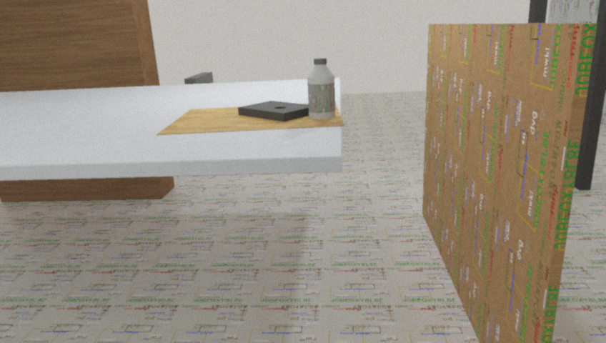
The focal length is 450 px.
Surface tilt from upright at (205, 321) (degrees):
90
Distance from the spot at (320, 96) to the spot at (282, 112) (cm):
9
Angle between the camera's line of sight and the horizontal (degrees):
18
